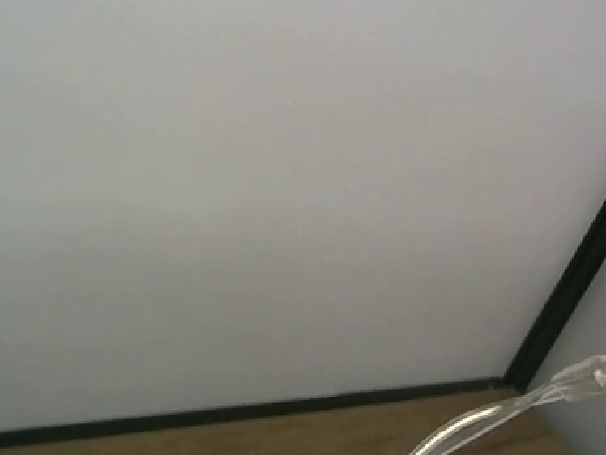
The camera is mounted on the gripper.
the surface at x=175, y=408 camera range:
27.5 inches
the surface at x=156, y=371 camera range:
25.9 inches
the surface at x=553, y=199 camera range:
29.9 inches
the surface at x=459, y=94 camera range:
24.4 inches
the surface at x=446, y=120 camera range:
24.8 inches
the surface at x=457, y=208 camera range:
27.6 inches
